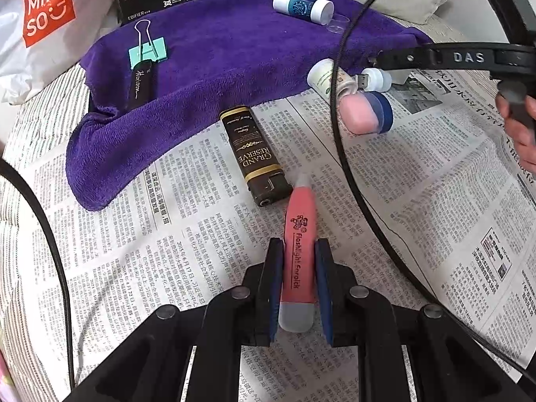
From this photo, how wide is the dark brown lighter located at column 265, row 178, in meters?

0.023 meters.

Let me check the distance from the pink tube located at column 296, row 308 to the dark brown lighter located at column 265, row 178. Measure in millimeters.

73 millimeters.

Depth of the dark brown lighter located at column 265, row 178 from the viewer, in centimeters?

13.8 centimeters.

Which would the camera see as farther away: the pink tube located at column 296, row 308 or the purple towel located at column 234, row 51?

The purple towel.

